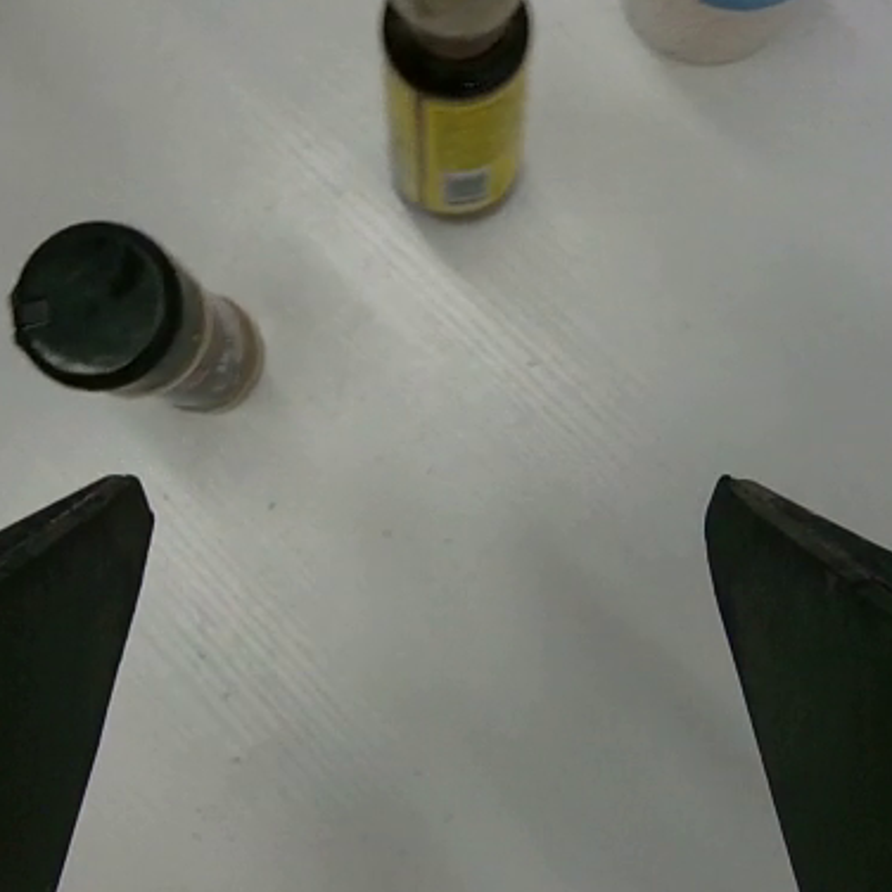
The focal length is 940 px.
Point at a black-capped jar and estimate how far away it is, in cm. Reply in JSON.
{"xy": [110, 319], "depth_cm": 21.6}
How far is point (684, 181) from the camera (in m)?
0.324
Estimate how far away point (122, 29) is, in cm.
33.4
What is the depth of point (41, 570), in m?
0.110
